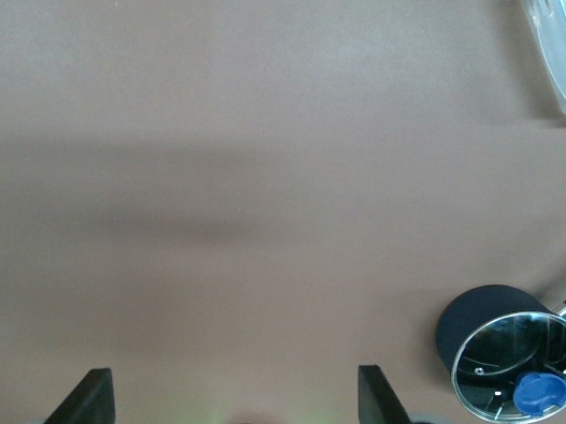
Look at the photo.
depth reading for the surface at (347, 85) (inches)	20.6
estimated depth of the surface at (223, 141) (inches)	21.4
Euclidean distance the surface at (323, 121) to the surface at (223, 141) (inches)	5.2
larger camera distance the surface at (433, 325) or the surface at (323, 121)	surface at (433, 325)
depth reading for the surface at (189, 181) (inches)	22.0
